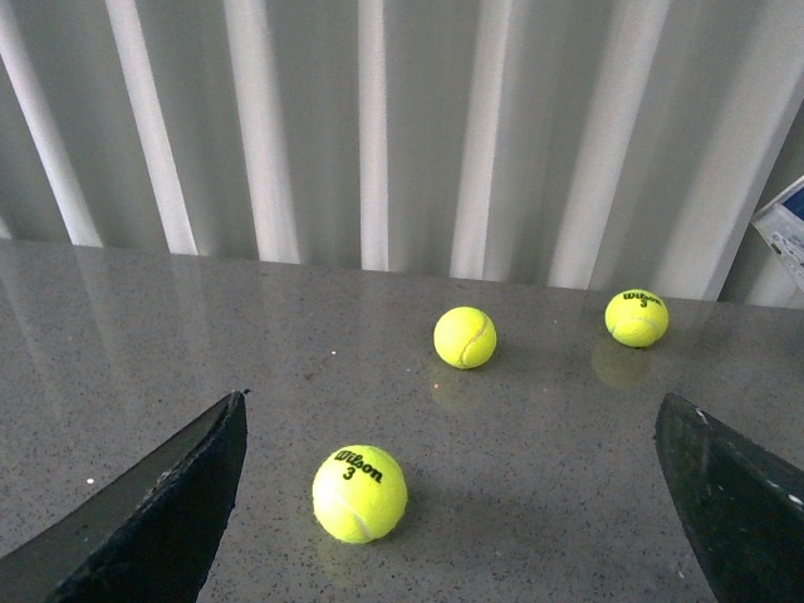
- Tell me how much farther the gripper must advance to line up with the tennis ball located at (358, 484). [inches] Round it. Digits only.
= 6
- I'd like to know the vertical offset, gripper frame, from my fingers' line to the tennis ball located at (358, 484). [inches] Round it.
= down by 8
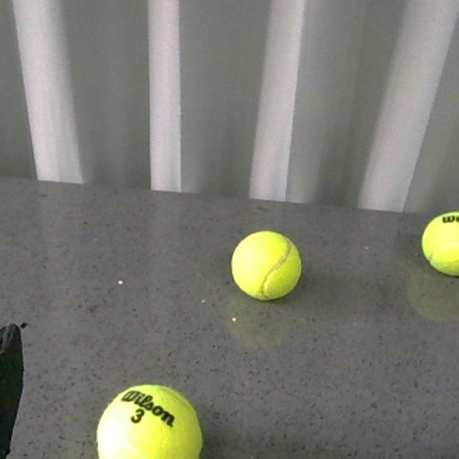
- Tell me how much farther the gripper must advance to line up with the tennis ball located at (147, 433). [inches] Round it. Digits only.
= 6
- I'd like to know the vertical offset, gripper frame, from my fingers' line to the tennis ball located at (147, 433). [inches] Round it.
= down by 8
